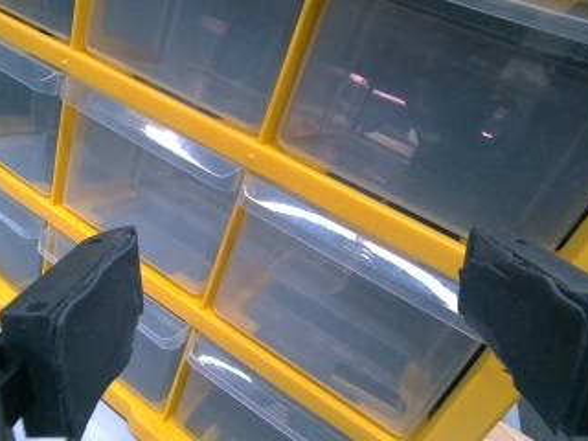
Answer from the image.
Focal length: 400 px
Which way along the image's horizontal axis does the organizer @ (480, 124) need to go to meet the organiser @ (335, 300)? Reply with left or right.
Left.
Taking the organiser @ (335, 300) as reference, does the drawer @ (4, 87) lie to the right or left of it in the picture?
Left.
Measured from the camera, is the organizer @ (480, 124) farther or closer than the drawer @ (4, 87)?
Closer.
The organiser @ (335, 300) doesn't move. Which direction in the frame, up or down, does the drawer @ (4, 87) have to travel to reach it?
Down.
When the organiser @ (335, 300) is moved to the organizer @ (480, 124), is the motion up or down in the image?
Up.
